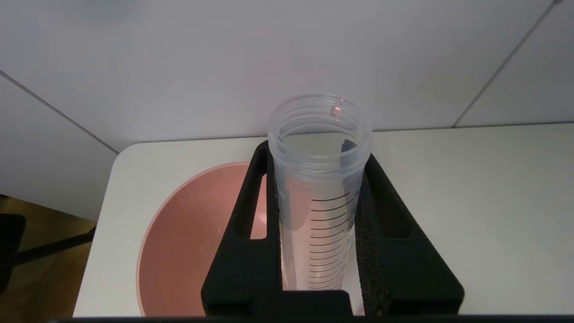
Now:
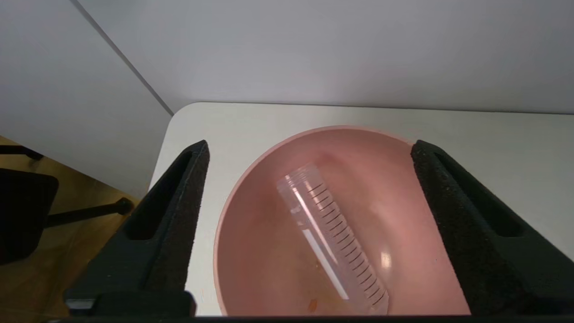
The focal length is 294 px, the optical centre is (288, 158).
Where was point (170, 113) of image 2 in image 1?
[115, 152]
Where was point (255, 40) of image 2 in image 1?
[167, 98]
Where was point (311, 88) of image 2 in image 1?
[225, 126]
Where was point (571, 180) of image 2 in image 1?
[431, 182]
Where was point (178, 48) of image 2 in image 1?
[107, 107]
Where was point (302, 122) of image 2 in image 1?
[223, 153]
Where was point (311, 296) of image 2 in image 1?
hidden
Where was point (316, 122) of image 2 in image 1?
[235, 152]
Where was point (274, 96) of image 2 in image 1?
[199, 134]
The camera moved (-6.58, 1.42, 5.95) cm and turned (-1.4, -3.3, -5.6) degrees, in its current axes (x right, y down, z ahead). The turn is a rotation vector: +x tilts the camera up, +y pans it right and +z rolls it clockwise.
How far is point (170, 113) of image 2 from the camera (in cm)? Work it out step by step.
Match in image 1: (115, 152)
Lens distortion: small
Corrected for the turn = (115, 152) rotated by (1.4, 3.3, 5.6) degrees = (139, 130)
Shift in x = 139 - 170 = -31 px
Pixels from centre = 139 - 288 = -149 px
Depth = (focal length * move right - pixels from centre * move ahead) / shift = (294 * (-6.58) - (-149) * 5.95) / (-31) = (-1934.52 - (-886.55)) / (-31) = -1047.97 / (-31) = 33.8 cm
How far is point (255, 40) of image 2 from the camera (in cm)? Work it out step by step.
Match in image 1: (167, 98)
Lens distortion: small
Corrected for the turn = (167, 98) rotated by (1.4, 3.3, 5.6) degrees = (192, 81)
Shift in x = 192 - 255 = -63 px
Pixels from centre = 192 - 288 = -96 px
Depth = (focal length * move right - pixels from centre * move ahead) / shift = (294 * (-6.58) - (-96) * 5.95) / (-63) = (-1934.52 - (-571.2)) / (-63) = -1363.32 / (-63) = 21.6 cm
